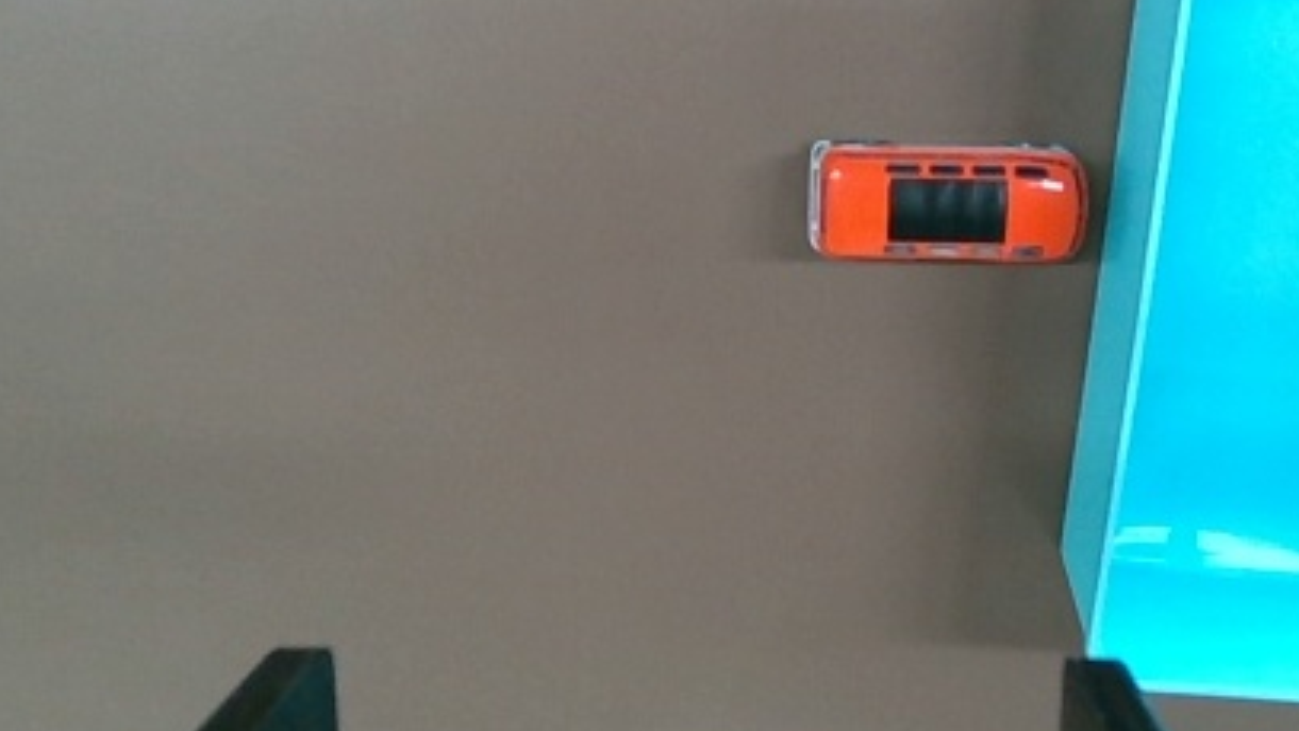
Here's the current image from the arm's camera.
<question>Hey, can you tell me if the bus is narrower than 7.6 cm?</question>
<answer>yes</answer>
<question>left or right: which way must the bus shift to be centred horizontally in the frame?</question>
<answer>left</answer>
